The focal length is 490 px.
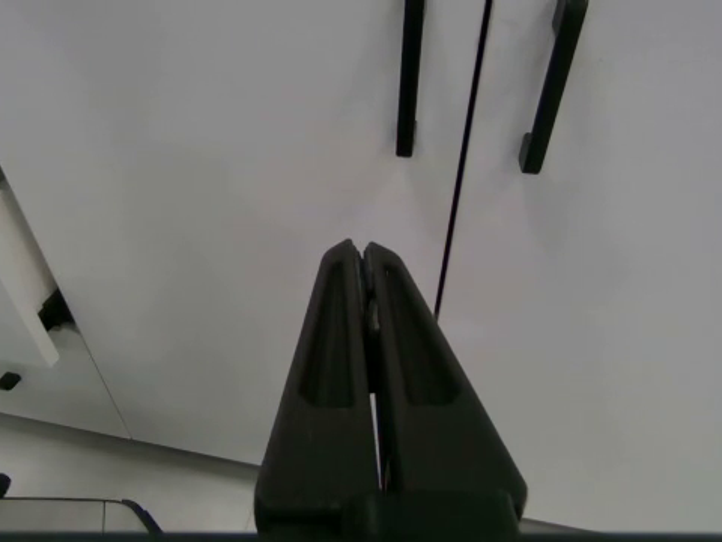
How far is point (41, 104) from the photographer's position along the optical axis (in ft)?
1.12

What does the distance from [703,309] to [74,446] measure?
0.85 metres

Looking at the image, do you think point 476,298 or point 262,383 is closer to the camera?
point 476,298

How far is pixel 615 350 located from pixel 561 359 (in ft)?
0.14

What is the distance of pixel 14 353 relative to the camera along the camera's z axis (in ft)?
1.67

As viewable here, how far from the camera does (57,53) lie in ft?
1.03

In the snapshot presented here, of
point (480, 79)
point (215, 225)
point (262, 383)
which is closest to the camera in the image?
point (480, 79)

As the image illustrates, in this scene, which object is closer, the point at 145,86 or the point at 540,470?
the point at 145,86

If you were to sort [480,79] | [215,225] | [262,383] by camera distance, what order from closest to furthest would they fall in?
[480,79] < [215,225] < [262,383]

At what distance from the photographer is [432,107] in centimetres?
30.4

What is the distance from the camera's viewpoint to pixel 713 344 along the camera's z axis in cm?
39.1

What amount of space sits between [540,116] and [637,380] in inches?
10.61

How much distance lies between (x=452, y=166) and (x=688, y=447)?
1.200 ft

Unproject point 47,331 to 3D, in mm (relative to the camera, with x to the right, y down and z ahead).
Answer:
(-361, 70, 541)

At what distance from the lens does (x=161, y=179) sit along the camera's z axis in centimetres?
37.2

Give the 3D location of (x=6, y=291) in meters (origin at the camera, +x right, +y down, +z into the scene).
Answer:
(-0.331, 0.019, 0.436)

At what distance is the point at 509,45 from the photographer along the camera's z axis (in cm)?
27.5

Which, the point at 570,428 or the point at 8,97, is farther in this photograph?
the point at 570,428

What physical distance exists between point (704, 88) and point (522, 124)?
0.302ft

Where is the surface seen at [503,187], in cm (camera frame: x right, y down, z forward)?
(9.4, -5.5, 33.2)

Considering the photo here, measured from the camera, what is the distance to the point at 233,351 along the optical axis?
50.3cm

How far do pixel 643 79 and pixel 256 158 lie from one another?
23.9 centimetres

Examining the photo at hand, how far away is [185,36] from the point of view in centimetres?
29.6
